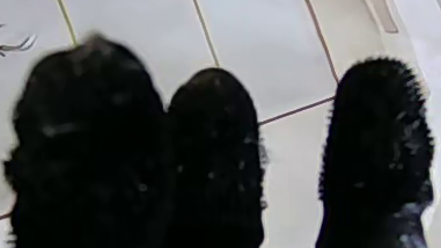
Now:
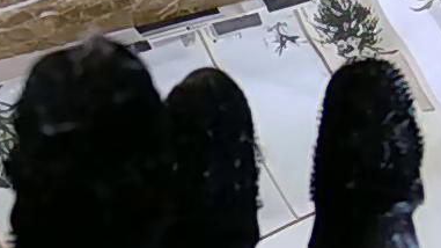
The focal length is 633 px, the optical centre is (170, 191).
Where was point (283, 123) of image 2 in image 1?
[242, 34]
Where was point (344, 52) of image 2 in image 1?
out of view
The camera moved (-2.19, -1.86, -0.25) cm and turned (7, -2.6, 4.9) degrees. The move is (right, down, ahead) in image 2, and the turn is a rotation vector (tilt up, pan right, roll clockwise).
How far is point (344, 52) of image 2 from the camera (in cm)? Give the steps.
Same point in image 1: out of view, so can't triangulate
Estimated depth: about 64.1 cm
